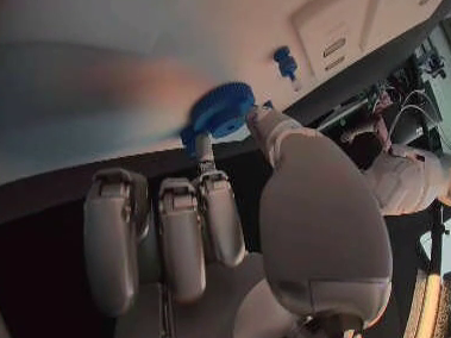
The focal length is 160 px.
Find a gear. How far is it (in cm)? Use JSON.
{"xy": [219, 107], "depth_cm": 12.5}
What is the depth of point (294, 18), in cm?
8.3
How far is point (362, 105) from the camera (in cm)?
122.7
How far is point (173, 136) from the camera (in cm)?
15.3
